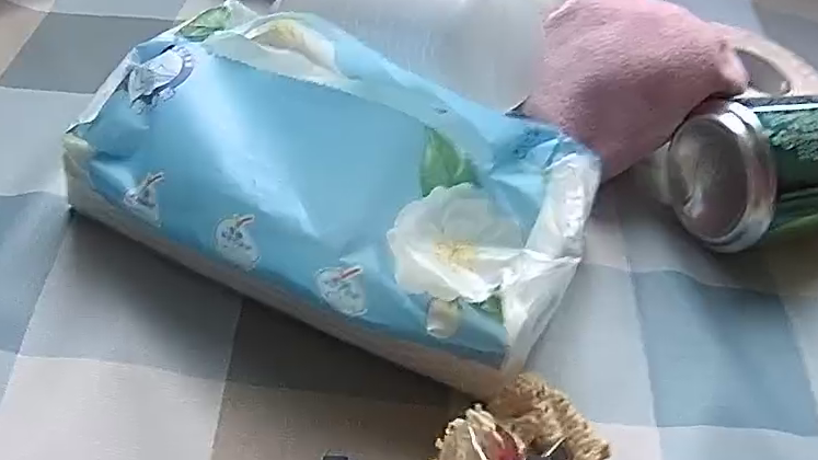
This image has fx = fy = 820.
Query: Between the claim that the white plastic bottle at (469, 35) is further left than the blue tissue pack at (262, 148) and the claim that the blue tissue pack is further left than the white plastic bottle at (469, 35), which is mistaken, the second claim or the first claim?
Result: the first claim
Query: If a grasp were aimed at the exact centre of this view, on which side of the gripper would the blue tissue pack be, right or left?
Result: left
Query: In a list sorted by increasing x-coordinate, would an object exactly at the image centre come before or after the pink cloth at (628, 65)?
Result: before
